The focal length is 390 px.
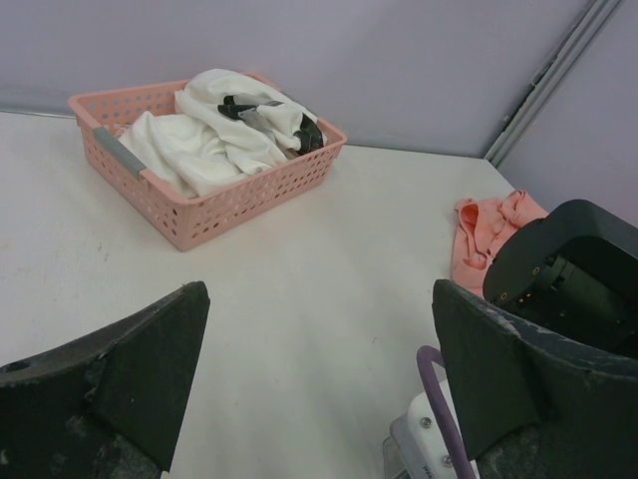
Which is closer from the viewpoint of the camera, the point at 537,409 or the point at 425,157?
the point at 537,409

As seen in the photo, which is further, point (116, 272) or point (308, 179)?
point (308, 179)

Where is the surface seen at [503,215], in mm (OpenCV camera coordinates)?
(303, -40, 657)

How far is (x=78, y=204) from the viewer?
431mm

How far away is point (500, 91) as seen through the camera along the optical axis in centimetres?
81.3

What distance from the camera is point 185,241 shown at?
419mm

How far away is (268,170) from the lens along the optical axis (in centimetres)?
46.2

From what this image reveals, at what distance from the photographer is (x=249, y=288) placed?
16.79 inches

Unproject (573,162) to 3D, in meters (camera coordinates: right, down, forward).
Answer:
(0.500, -0.154, 0.775)

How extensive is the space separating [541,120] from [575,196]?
0.182m

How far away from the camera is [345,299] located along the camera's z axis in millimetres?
460

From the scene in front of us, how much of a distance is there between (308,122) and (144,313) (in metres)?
0.482

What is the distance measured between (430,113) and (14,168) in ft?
2.276

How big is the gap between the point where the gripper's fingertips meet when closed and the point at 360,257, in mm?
373

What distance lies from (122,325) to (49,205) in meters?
0.409

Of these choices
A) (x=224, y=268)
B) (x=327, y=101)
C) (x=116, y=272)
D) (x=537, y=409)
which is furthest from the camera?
(x=327, y=101)

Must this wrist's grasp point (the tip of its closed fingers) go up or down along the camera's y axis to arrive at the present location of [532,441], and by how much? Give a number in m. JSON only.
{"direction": "down", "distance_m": 0.022}

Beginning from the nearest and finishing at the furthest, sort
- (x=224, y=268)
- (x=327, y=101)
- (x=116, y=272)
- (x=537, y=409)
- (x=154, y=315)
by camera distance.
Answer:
1. (x=537, y=409)
2. (x=154, y=315)
3. (x=116, y=272)
4. (x=224, y=268)
5. (x=327, y=101)

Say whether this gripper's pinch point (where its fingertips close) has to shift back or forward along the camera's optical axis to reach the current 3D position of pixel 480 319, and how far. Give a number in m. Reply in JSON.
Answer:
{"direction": "back", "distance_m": 0.046}

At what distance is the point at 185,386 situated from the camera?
123 millimetres

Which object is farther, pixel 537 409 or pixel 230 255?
pixel 230 255

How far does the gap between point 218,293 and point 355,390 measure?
6.73 inches

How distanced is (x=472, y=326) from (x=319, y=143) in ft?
1.574

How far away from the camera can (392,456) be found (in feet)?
1.015

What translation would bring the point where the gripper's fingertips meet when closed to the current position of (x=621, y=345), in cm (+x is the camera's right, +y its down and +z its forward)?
(14.6, 3.3, 3.7)

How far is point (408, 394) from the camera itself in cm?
39.7

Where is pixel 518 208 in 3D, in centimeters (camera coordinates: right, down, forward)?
(33.8, -5.4, 67.5)
